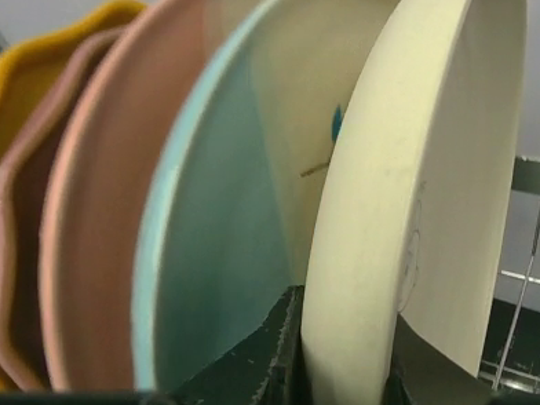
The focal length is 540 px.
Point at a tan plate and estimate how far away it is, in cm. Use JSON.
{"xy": [19, 185], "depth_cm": 15.9}
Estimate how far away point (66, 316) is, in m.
0.131
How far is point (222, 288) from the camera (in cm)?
13.5
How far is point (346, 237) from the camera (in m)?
0.097
